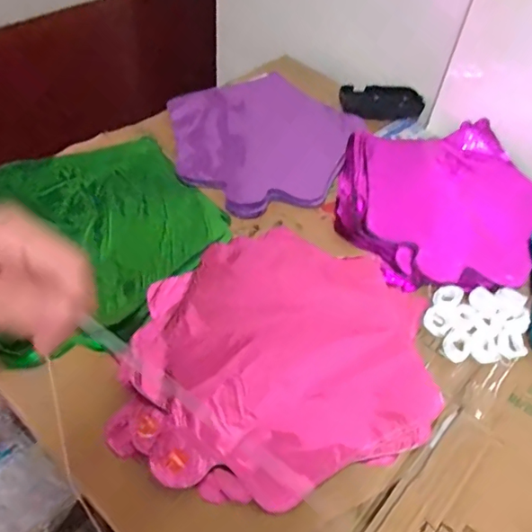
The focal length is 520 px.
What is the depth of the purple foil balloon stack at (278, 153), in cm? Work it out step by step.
Endpoints: (171, 124), (366, 125)
Actual size ≈ 23.1 cm
Size in the image = √((366 - 171)² + (125 - 124)²) = 195 px
Depth = focal length × actual size / size in the image = 520 × 23.1 / 195 = 61.6 cm
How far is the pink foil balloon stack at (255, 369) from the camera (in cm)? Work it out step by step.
Endpoints: (109, 421), (436, 418)
Actual size ≈ 27.4 cm
Size in the image = √((436 - 109)² + (421 - 418)²) = 327 px
Depth = focal length × actual size / size in the image = 520 × 27.4 / 327 = 43.6 cm
